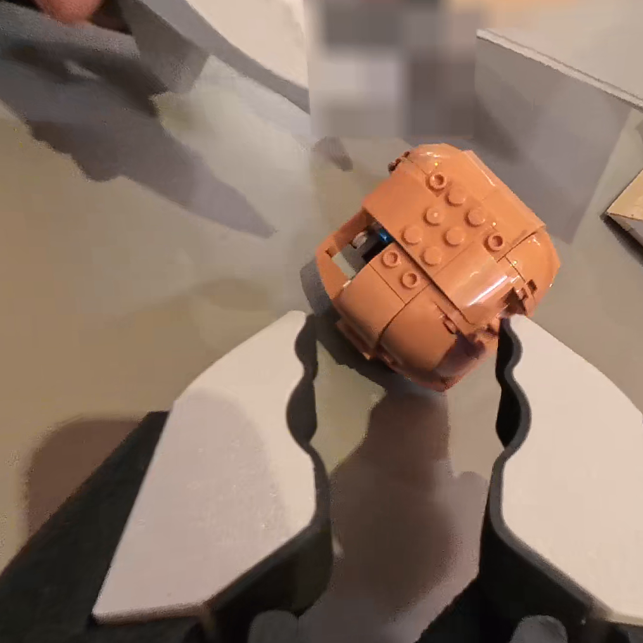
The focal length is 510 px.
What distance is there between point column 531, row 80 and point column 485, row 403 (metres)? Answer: roughly 0.199 m
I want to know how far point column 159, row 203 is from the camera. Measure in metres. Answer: The depth is 0.202 m.
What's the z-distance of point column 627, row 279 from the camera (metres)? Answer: About 0.219 m from the camera.
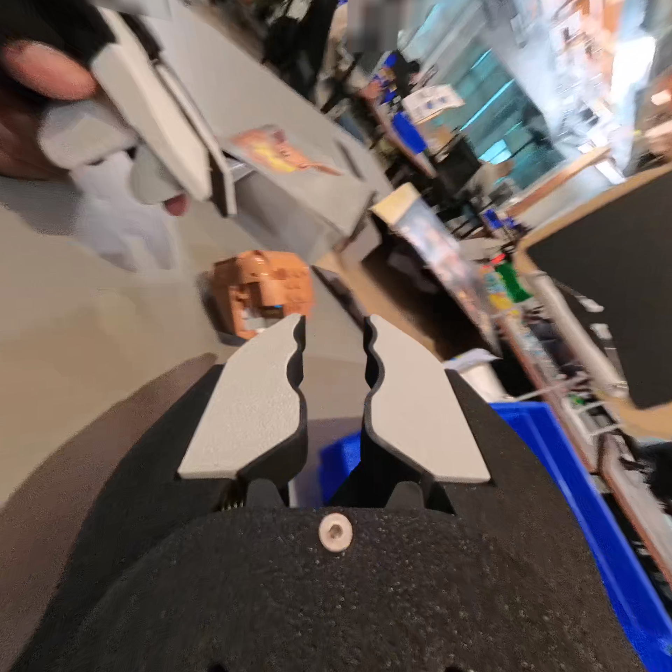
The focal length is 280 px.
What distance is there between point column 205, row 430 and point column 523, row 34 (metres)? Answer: roughly 7.559 m
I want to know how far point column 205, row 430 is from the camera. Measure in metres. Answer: The depth is 0.072 m.
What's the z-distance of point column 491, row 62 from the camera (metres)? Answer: About 4.993 m from the camera.
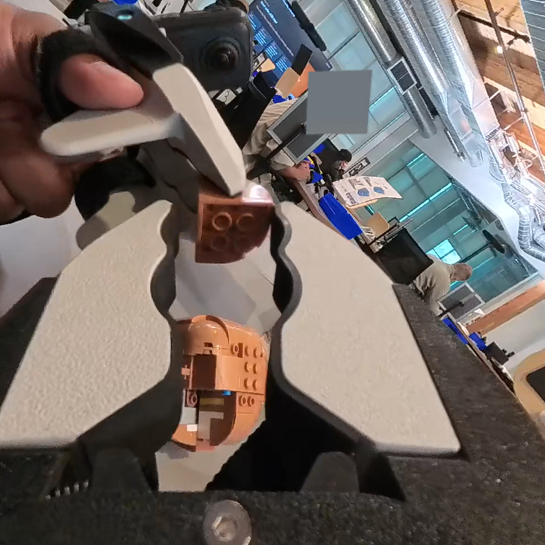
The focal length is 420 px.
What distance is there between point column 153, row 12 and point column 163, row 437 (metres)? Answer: roughly 2.618 m
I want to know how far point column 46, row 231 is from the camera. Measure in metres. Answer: The depth is 0.248 m.
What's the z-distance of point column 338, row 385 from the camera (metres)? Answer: About 0.075 m from the camera.
